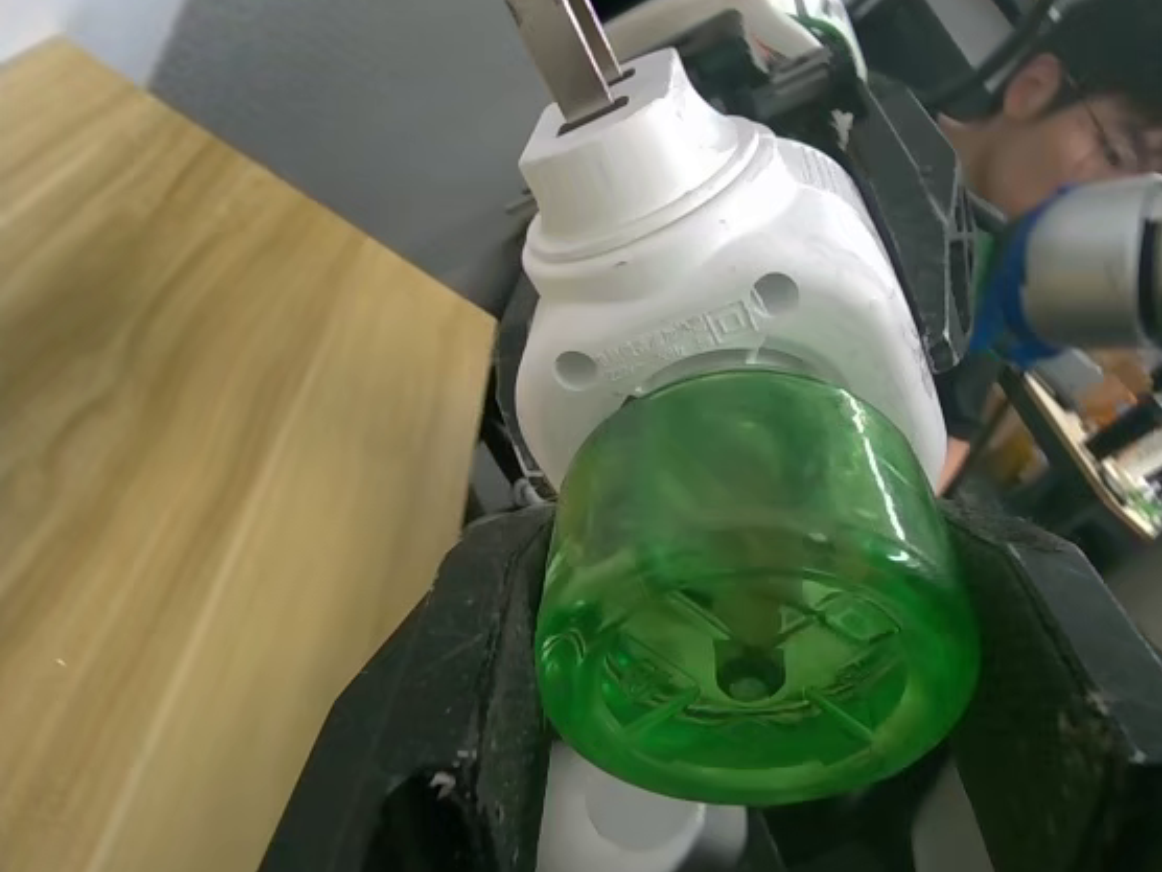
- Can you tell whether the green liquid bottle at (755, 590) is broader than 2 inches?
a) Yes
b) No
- b
